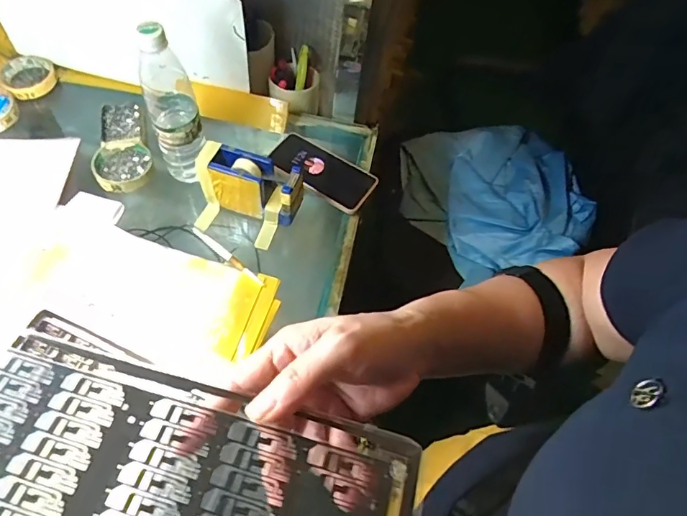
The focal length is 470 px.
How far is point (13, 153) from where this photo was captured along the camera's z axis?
0.68 metres

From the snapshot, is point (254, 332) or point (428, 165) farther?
point (428, 165)

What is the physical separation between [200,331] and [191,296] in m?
0.05

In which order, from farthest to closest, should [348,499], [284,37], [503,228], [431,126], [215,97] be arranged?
[431,126] → [503,228] → [284,37] → [215,97] → [348,499]

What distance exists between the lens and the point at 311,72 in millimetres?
808

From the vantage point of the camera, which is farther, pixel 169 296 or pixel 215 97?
pixel 215 97

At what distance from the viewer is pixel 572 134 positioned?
1.26 meters

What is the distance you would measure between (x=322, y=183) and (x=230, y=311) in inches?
9.61

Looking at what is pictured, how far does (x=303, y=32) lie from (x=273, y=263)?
0.40m

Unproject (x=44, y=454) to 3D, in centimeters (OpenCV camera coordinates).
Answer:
(-17.8, 11.7, 27.4)

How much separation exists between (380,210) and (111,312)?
0.61 metres

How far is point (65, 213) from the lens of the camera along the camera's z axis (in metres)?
0.63

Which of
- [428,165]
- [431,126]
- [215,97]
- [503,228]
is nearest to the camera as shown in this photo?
[215,97]

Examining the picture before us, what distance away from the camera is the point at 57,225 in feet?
2.03

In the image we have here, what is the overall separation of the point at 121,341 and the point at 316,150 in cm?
39.0

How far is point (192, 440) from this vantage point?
0.762 feet

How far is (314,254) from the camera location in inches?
30.93

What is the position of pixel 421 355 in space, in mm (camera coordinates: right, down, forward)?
(49, 61, 299)

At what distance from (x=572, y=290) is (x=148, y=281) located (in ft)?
1.55

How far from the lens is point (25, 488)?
262mm

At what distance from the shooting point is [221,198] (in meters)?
0.66

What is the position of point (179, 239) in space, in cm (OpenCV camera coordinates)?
(-29.5, -3.4, 83.3)

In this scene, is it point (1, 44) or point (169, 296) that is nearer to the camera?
point (169, 296)
